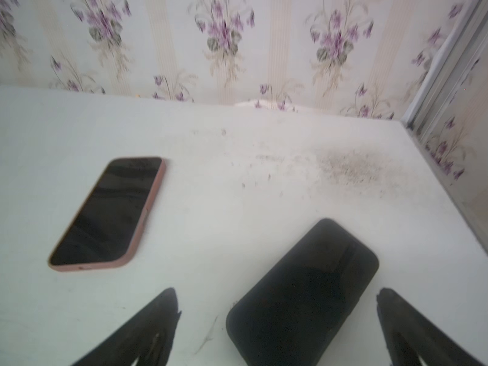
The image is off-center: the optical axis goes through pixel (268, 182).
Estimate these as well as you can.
Assuming camera axes x right, y down, z forward, what's the position vector of the phone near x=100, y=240 with respect to the gripper fingertips, in cm?
(-17.9, 0.6, 11.5)

